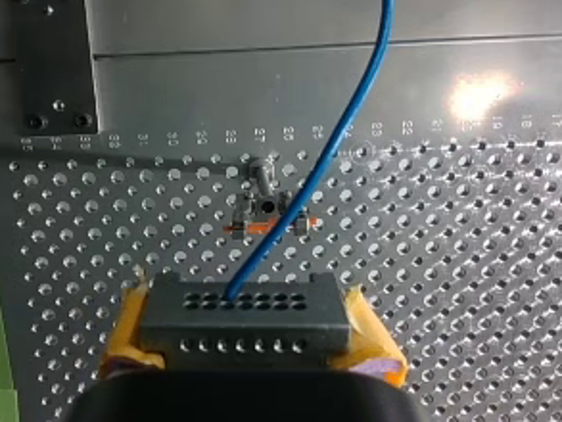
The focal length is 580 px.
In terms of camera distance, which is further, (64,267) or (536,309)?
(536,309)

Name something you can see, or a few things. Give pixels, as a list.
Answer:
- connector (246,313)

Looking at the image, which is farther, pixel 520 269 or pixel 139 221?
pixel 520 269

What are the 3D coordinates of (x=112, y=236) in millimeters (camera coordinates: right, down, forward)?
(-120, 18, 403)

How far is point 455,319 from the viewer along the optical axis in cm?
43.5

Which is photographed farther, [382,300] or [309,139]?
[382,300]

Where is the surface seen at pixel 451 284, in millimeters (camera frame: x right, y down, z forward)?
(123, 54, 429)

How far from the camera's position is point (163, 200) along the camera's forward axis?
1.313 ft

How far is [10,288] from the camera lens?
406 mm

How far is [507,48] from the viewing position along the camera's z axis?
0.395 metres

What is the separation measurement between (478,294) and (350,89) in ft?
0.578

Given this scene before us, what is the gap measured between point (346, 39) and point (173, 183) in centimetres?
15.0

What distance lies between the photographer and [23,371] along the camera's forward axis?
420mm

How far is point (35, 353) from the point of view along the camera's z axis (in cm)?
41.8

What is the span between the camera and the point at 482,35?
39.2 centimetres

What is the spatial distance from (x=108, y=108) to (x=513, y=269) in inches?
12.12

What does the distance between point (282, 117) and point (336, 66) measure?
0.048 m

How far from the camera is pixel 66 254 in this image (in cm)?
40.3
